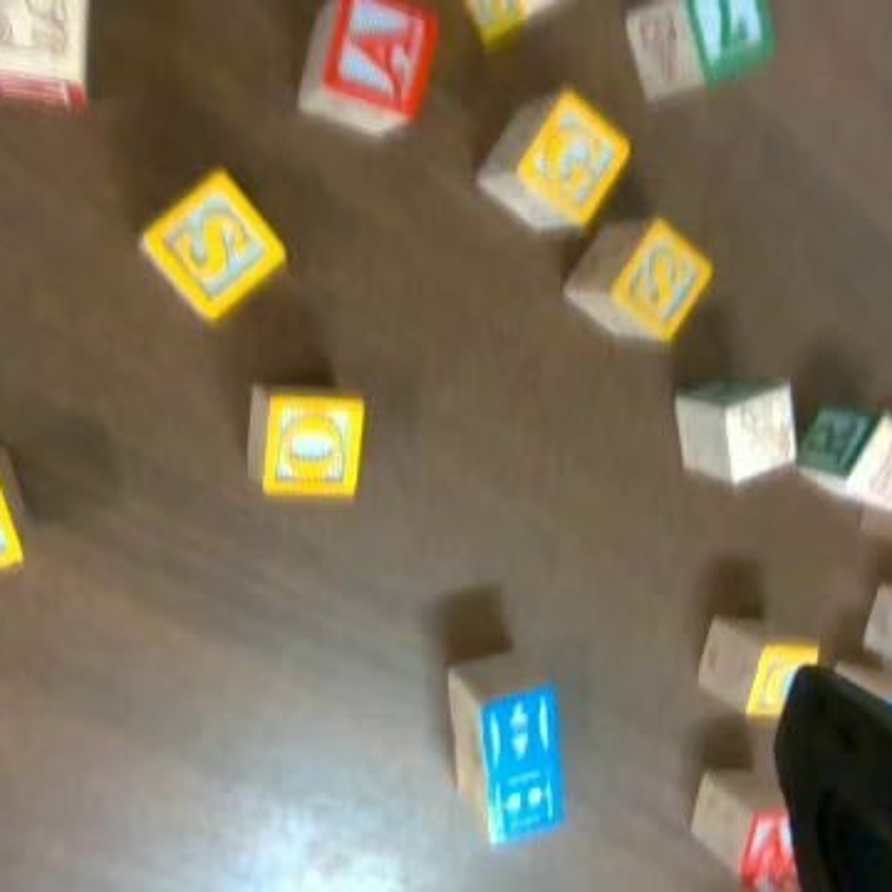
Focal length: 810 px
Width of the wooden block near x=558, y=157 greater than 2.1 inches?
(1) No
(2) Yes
1
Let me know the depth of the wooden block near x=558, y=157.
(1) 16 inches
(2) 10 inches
2
